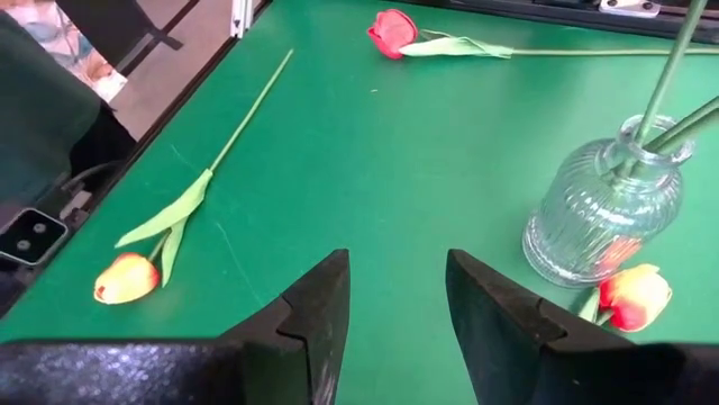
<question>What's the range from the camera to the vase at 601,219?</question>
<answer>19.4 centimeters</answer>
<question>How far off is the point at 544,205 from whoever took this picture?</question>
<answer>24.0 centimeters</answer>
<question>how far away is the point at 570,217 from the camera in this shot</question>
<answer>20.8 centimeters</answer>
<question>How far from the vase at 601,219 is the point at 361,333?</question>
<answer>17.1 centimeters</answer>
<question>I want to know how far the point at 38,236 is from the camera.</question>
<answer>32.3 centimeters</answer>
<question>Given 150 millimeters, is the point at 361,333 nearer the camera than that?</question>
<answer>No</answer>
